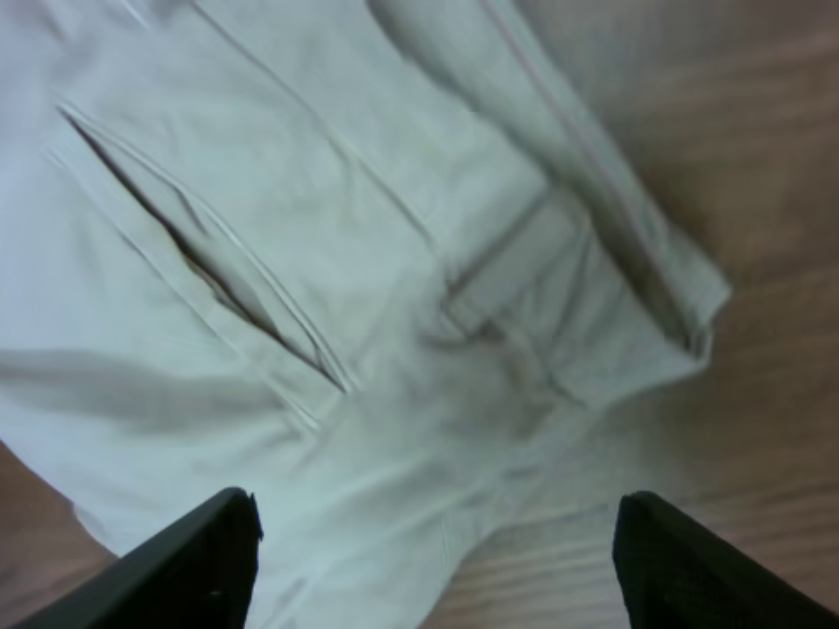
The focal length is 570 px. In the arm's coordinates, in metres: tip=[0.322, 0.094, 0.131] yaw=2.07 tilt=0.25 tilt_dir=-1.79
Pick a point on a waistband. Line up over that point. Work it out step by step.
Waistband: pixel (523, 266)
Spot straight below the gripper: (504, 308)
Gap right in the picture ≈ 0.007 m
Gap up in the picture ≈ 0.018 m
Picture right, in the arm's axes = (cos(yaw), sin(yaw)) = (cos(2.07), sin(2.07)) = (-0.479, 0.878)
Picture up, in the arm's axes = (-sin(yaw), cos(yaw)) = (-0.878, -0.479)
Move = gap right × picture right + gap up × picture up = 0.007 × (-0.479, 0.878) + 0.018 × (-0.878, -0.479) = (-0.019, -0.002) m
Target = tip + move = (0.322, 0.094) + (-0.019, -0.002) = (0.303, 0.092) m
Length of the move = √((-0.019)² + (-0.002)²) = 0.019 m
Lined up before moving (within 0.02 m)? 0.019 < 0.02, so yes
